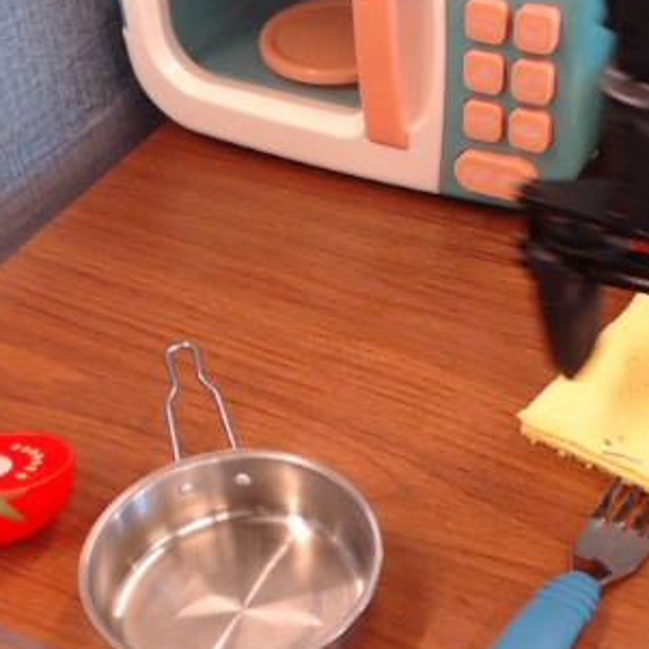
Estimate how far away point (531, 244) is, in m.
0.441
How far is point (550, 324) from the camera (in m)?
0.454
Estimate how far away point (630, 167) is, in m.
0.406
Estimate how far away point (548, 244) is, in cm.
43.9
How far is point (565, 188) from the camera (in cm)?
43.8
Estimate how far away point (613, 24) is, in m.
0.385
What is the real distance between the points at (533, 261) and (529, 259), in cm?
1.3
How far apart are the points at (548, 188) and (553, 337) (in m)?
0.051
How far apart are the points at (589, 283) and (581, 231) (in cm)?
1.9
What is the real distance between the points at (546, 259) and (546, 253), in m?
0.002
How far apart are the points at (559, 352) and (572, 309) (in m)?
0.016
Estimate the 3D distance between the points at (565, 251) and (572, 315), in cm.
2.4
